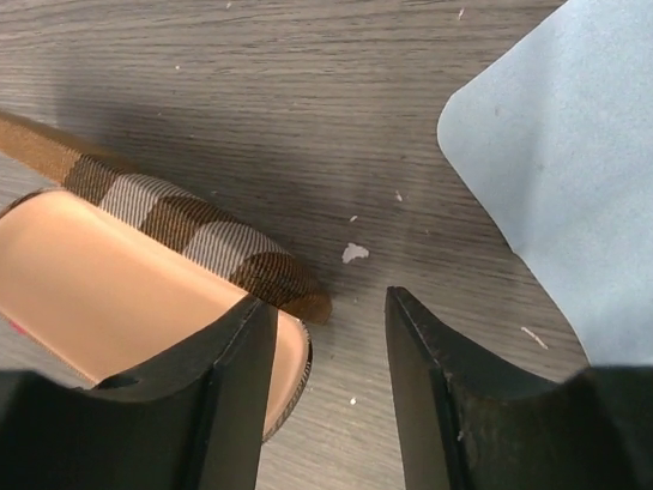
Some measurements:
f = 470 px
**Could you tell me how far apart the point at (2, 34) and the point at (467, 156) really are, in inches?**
8.7 inches

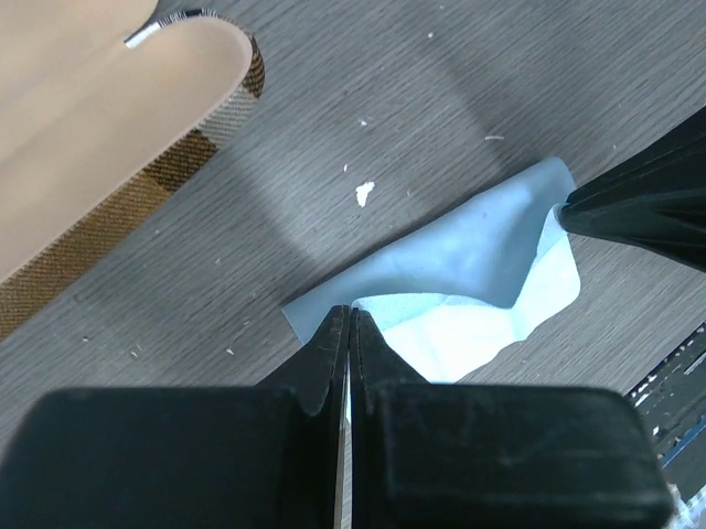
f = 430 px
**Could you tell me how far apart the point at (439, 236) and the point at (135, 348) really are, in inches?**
5.0 inches

